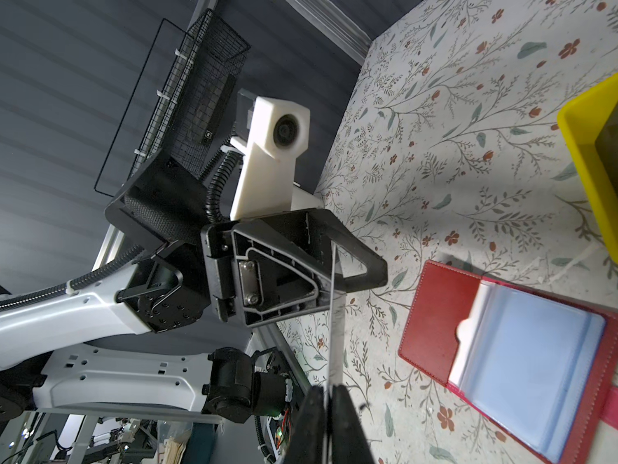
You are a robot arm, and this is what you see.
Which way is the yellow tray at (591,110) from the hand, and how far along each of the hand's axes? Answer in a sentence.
For the tool tip to get to the yellow tray, move it 192mm to the right, 78mm up and 164mm forward.
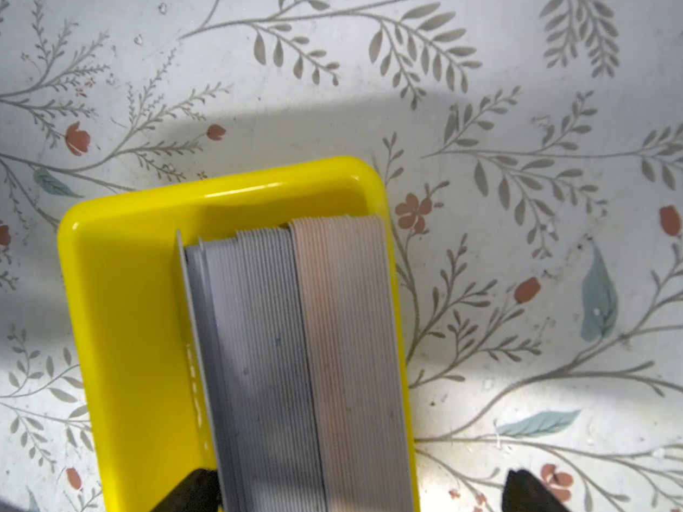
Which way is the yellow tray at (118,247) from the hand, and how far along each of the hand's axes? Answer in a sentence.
For the tool tip to get to the yellow tray, move it 72mm to the left, 50mm up and 35mm forward.
